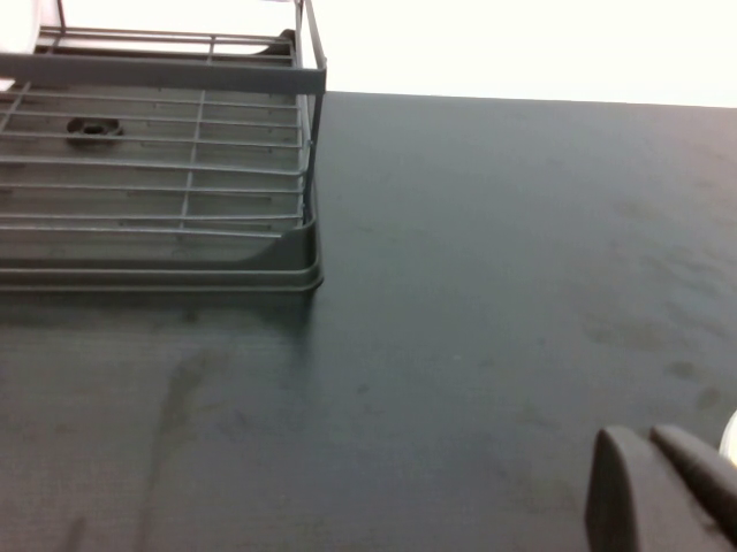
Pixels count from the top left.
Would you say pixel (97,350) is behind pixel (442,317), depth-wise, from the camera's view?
No
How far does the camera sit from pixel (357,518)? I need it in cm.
29.9
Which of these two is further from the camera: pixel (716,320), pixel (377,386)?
pixel (716,320)
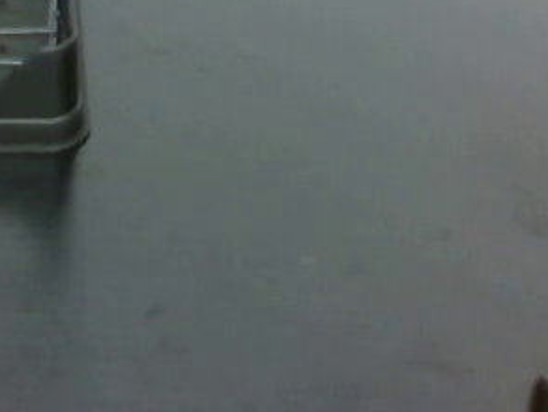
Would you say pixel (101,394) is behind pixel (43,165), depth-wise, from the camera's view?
No
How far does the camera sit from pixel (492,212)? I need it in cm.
42.0
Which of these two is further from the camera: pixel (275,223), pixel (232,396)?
pixel (275,223)
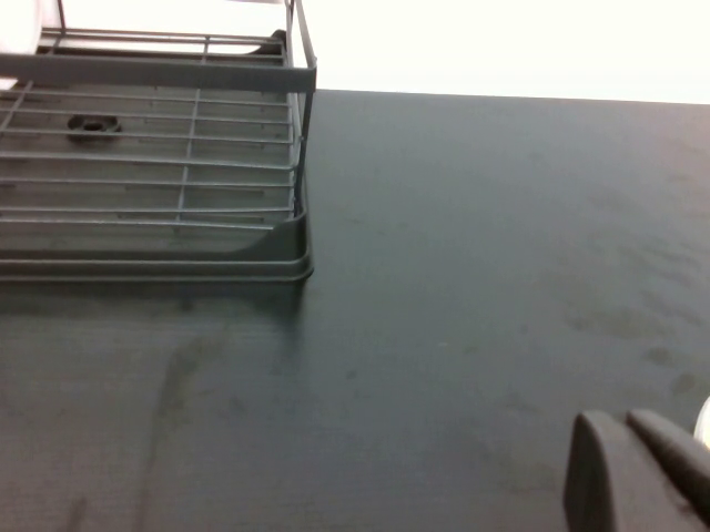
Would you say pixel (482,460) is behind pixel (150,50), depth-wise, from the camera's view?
No
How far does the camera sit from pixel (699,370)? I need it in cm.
39.0
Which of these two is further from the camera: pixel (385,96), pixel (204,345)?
pixel (385,96)
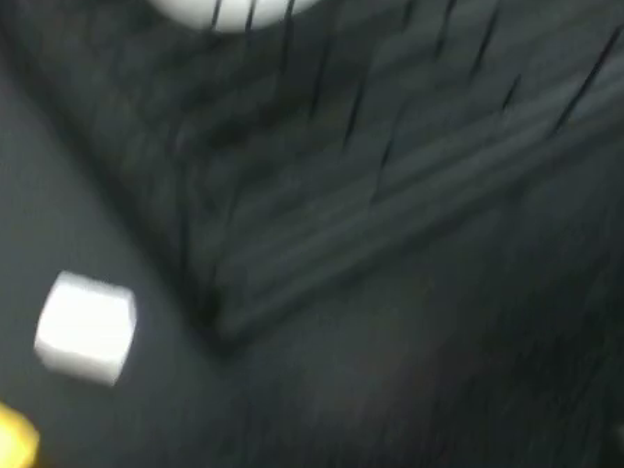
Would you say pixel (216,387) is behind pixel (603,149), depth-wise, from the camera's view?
No
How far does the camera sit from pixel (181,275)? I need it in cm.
44.1
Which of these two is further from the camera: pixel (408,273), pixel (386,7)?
pixel (386,7)
